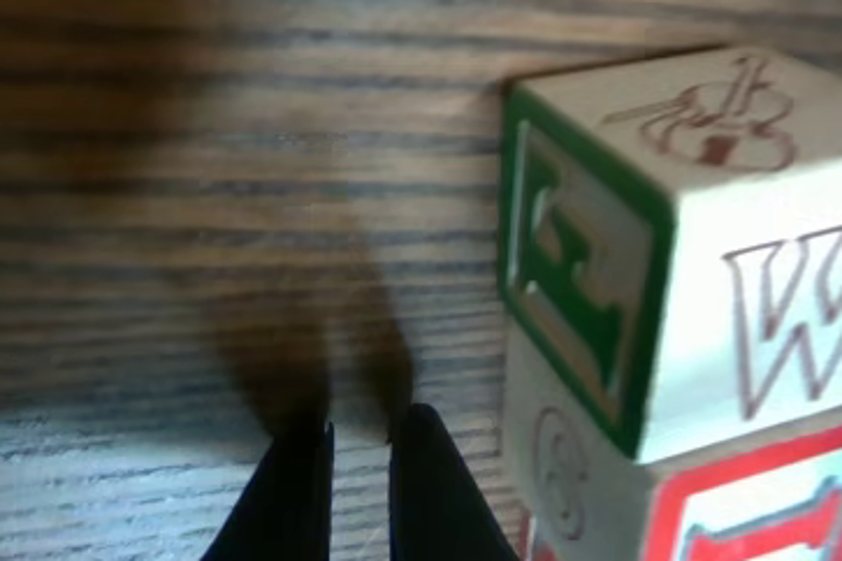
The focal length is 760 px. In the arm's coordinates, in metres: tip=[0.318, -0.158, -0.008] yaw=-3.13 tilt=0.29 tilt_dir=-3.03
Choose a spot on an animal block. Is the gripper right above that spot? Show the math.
Animal block: at (731, 188)
Spot straight below the gripper: (340, 432)
Gap right in the picture ≈ 0.024 m
Gap up in the picture ≈ 0.045 m
Picture right, in the arm's axes = (cos(yaw), sin(yaw)) = (cos(-3.13), sin(-3.13)) = (-1.000, -0.012)
Picture up, in the arm's axes = (-sin(yaw), cos(yaw)) = (0.012, -1.000)
Move = gap right × picture right + gap up × picture up = 0.024 × (-1.000, -0.012) + 0.045 × (0.012, -1.000) = (-0.023, -0.045) m
New position = tip + move = (0.318, -0.158) + (-0.023, -0.045) = (0.295, -0.203) m
Distance to move = √((-0.023)² + (-0.045)²) = 0.051 m
Lined up (within 0.02 m)? 0.051 ≥ 0.02, so no
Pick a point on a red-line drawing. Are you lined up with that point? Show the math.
Red-line drawing: at (710, 128)
Spot straight below the gripper: (340, 432)
Gap right in the picture ≈ 0.030 m
Gap up in the picture ≈ 0.046 m
Picture right, in the arm's axes = (cos(yaw), sin(yaw)) = (cos(-3.13), sin(-3.13)) = (-1.000, -0.012)
Picture up, in the arm's axes = (-sin(yaw), cos(yaw)) = (0.012, -1.000)
Move = gap right × picture right + gap up × picture up = 0.030 × (-1.000, -0.012) + 0.046 × (0.012, -1.000) = (-0.029, -0.046) m
New position = tip + move = (0.318, -0.158) + (-0.029, -0.046) = (0.289, -0.204) m
Distance to move = √((-0.029)² + (-0.046)²) = 0.054 m
Lined up (within 0.02 m)? 0.054 ≥ 0.02, so no
